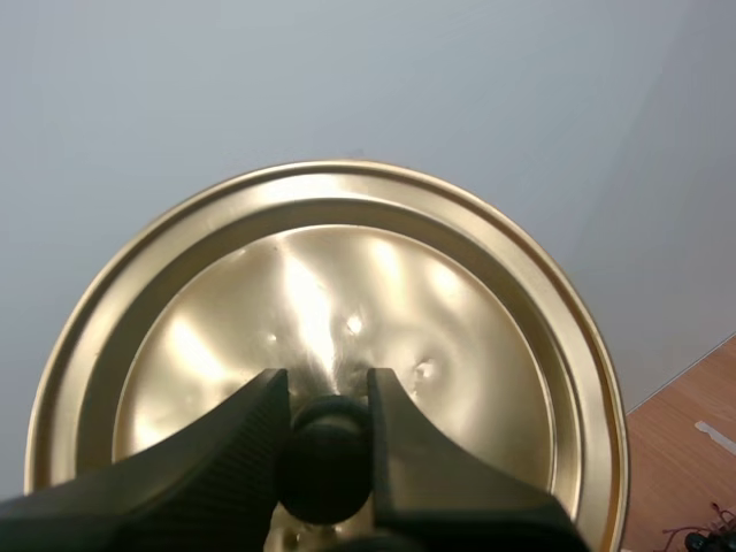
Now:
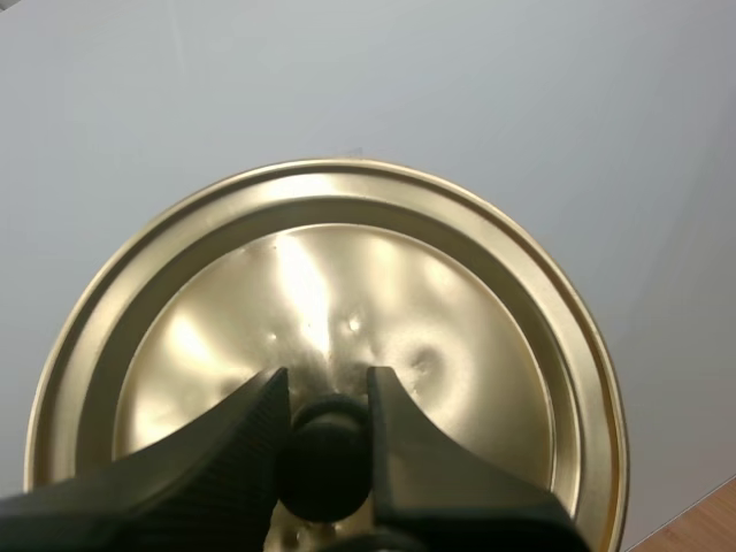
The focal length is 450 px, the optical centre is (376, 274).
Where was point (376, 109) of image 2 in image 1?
out of view
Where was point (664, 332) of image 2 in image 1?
[607, 259]
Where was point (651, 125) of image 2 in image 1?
[612, 27]
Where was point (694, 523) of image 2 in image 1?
hidden
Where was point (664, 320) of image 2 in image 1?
[608, 246]
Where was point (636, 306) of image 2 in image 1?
[582, 232]
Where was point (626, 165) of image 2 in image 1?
[582, 73]
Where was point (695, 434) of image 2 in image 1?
[626, 357]
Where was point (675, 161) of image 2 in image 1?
[633, 71]
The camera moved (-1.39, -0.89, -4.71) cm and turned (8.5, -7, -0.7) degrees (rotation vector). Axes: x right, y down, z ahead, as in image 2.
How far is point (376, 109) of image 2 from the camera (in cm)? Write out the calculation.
In image 1: out of view, so can't triangulate
Depth by eye ≈ 36.2 cm
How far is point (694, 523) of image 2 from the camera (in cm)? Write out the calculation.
In image 1: hidden, so can't triangulate
Depth by eye ≈ 53.4 cm
